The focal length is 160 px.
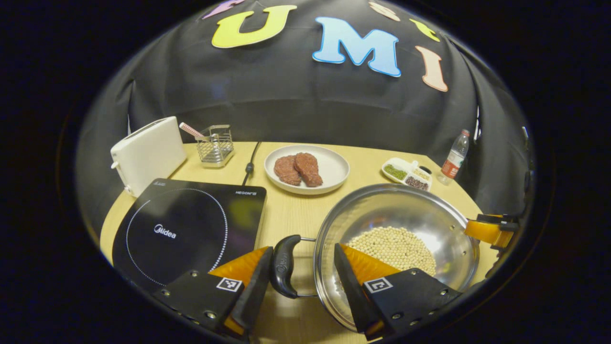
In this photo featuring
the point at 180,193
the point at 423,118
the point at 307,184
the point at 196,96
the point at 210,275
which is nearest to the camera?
the point at 210,275

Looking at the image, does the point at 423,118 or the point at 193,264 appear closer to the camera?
the point at 193,264

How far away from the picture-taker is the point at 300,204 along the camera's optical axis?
30.4cm

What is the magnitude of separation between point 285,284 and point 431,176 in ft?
1.979

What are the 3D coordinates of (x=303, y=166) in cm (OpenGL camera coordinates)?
(-0.5, 1.6, -37.1)

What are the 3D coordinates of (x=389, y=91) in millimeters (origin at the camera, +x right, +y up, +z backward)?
(349, 382, -485)

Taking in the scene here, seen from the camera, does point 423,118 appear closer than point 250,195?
No

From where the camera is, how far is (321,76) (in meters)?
0.462

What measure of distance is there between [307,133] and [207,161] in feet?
1.290

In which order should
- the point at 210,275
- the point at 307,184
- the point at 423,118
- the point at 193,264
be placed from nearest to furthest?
the point at 210,275, the point at 193,264, the point at 307,184, the point at 423,118

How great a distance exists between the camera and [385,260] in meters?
0.175

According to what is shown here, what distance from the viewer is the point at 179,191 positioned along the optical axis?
0.218 m

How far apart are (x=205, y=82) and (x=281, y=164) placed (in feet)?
1.643

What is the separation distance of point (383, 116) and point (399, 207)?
0.499m

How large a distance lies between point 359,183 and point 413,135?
51.2cm

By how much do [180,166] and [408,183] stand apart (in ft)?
2.279

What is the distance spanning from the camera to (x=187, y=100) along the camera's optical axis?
0.424m

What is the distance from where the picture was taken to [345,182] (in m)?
0.377

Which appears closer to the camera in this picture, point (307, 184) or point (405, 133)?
point (307, 184)

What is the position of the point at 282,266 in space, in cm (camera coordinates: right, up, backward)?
(-2.0, -9.4, -11.0)

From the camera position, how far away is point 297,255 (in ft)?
0.661

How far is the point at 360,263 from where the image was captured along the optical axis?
99 millimetres

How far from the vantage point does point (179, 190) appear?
220 mm
